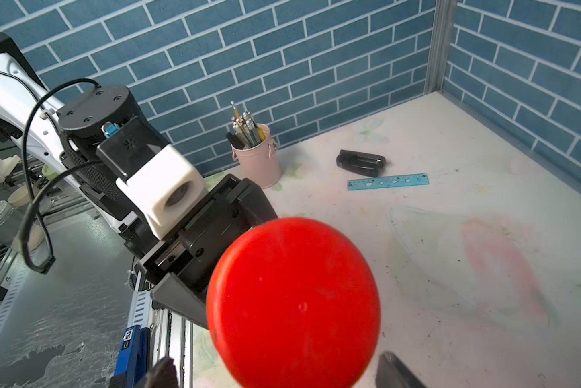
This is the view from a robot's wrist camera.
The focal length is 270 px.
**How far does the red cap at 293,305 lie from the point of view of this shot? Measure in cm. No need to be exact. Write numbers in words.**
Ten centimetres.

